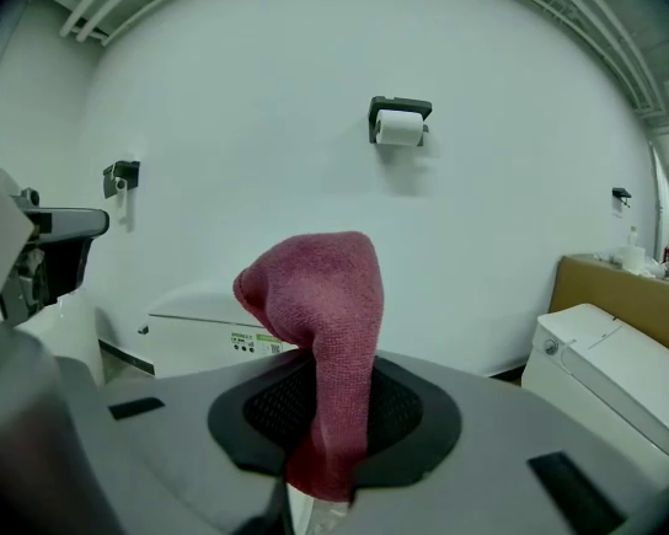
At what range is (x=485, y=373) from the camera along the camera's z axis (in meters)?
0.633

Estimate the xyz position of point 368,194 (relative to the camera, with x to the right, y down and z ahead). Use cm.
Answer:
(9.9, -21.2, 51.0)

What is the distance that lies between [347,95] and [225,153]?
0.435 meters

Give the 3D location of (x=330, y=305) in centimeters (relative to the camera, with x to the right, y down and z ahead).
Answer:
(-0.2, 1.6, 7.8)

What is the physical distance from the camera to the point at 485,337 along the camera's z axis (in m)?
0.594

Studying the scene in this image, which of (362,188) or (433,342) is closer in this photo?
(362,188)

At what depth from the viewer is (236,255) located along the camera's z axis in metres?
0.571

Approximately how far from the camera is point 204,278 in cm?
59.8

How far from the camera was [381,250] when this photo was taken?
1.782ft

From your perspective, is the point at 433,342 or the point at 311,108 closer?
the point at 311,108

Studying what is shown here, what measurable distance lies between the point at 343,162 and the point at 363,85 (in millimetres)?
282

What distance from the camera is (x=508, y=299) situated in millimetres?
557

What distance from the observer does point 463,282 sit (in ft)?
1.808

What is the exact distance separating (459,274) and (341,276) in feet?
2.028

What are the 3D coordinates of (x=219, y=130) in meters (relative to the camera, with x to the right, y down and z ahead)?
(-0.397, -0.458, 0.479)

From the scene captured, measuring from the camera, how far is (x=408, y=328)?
1.955 feet

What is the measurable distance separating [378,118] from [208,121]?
58.4 centimetres

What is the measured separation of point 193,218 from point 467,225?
932mm

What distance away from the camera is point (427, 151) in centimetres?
46.8

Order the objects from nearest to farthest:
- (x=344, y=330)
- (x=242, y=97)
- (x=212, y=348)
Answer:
1. (x=344, y=330)
2. (x=212, y=348)
3. (x=242, y=97)

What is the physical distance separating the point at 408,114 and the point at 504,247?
553 mm

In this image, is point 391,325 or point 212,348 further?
point 391,325

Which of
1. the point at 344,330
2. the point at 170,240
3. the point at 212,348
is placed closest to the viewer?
the point at 344,330
